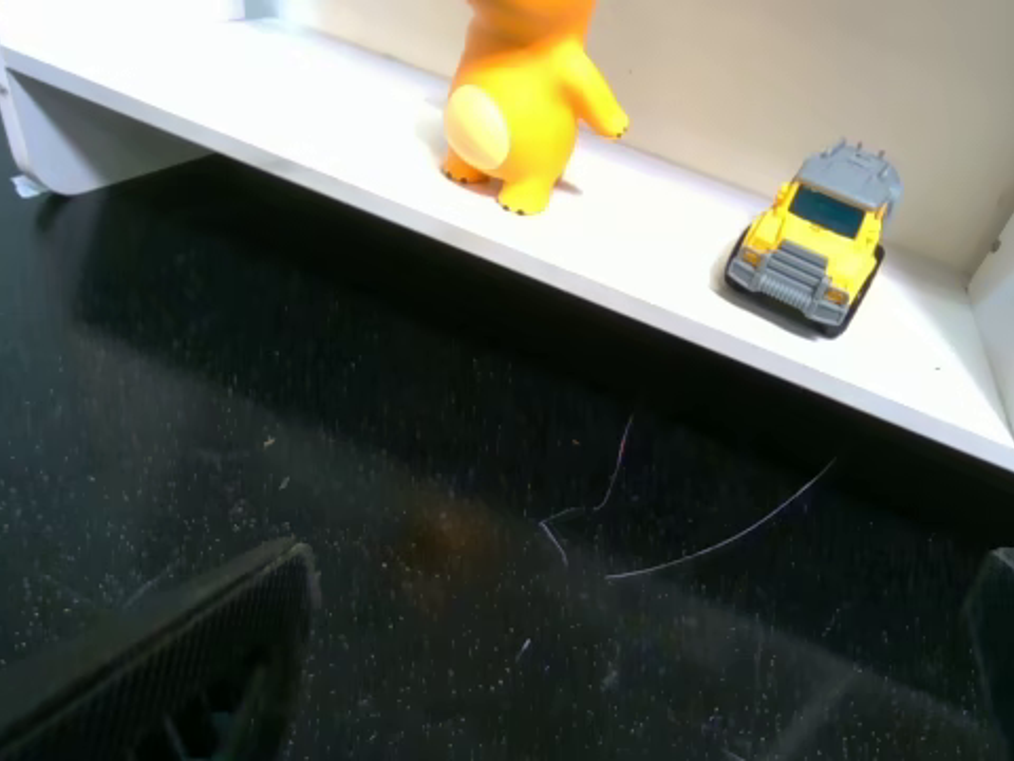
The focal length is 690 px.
If this shot were displayed mirrored, like a selfie preview, is the yellow truck on the right or left of the orange toy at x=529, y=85? left
If the image were spun half a turn in its own plane, would the orange toy lie to the left or right of the yellow truck? right
